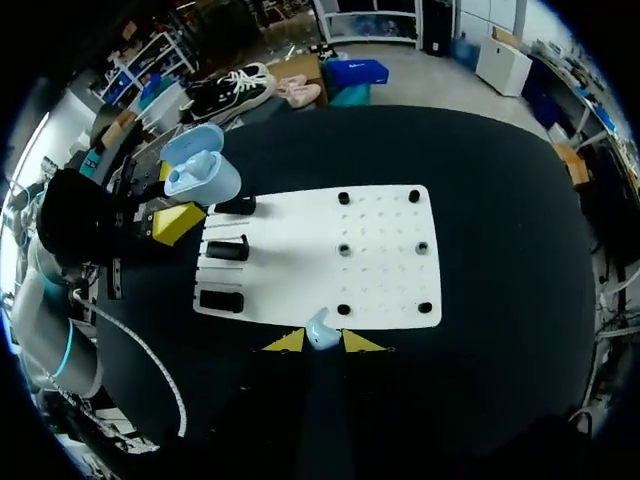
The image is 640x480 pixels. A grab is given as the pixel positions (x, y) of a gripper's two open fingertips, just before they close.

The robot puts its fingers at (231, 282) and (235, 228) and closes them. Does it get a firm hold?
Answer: Yes

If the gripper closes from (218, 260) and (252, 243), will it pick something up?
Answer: No

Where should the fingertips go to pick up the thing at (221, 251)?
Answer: [[232, 271], [236, 238]]

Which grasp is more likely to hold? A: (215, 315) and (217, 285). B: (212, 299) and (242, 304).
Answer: A

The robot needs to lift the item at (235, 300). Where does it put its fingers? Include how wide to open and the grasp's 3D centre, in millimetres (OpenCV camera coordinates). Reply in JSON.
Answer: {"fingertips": [[225, 319], [226, 284]], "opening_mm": 42, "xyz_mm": [-116, 60, 225]}

